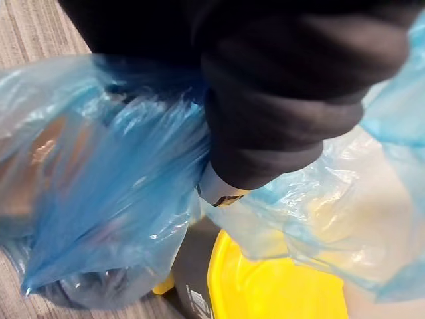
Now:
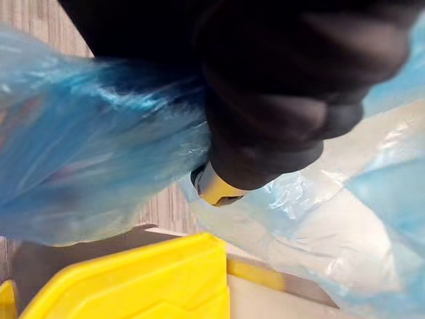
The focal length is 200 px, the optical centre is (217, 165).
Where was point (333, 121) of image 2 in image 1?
on the gripper
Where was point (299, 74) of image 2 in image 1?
on the gripper
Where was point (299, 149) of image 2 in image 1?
on the gripper
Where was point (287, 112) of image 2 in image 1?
on the gripper
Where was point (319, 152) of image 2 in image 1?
on the gripper
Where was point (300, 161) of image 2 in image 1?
on the gripper
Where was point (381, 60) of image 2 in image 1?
on the gripper
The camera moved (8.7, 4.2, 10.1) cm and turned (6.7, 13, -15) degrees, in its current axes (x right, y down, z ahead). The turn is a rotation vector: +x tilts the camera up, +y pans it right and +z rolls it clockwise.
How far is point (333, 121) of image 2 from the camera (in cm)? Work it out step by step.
Same point in image 1: it moves with the camera, so can't triangulate
Depth by eye: about 6.0 cm
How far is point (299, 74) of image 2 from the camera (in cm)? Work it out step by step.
Same point in image 1: it moves with the camera, so can't triangulate
Depth by eye: about 4.8 cm
